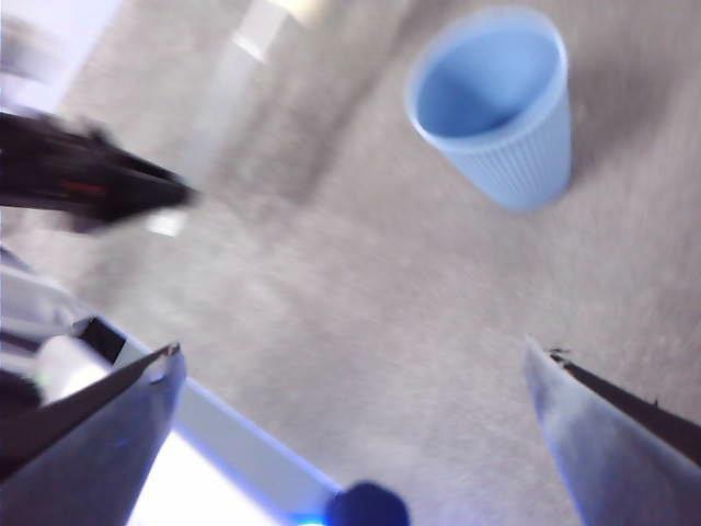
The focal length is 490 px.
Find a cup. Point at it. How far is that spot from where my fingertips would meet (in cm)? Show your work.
Where the fingertips would meet: at (358, 356), depth ≈ 13.4 cm
Cup: at (485, 98), depth ≈ 30.5 cm
Ahead = object depth − fingertip depth = 30.5 − 13.4 = 17.1 cm
Right of the fingertips ≈ 7.8 cm
Down from the fingertips ≈ -12.6 cm
Straight-line distance = √(ahead² + right² + down²) = √(17.1² + 7.8² + (-12.6)²) = 22.6 cm
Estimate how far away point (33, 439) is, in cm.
8.1
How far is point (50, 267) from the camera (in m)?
0.618
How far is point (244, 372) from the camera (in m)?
0.410
